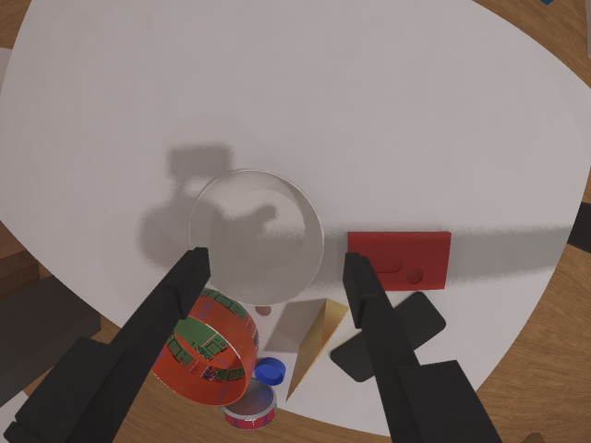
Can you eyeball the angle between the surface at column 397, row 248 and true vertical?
90 degrees.
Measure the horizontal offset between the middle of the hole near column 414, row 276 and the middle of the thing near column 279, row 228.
0.19 m.
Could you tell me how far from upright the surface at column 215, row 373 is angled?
10 degrees.
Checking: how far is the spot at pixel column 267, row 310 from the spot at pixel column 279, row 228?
0.11 m.
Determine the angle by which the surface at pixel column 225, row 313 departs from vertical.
4 degrees.
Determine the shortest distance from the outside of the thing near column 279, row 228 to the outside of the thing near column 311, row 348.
0.04 m.
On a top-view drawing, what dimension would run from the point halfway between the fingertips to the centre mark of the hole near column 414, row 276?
0.15 m.
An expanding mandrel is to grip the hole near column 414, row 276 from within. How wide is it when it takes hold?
0.02 m.
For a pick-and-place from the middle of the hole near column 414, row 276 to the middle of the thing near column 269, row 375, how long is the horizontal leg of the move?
0.24 m.
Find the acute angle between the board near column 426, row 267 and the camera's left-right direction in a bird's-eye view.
2 degrees.
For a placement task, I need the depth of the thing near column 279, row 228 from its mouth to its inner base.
0.05 m.
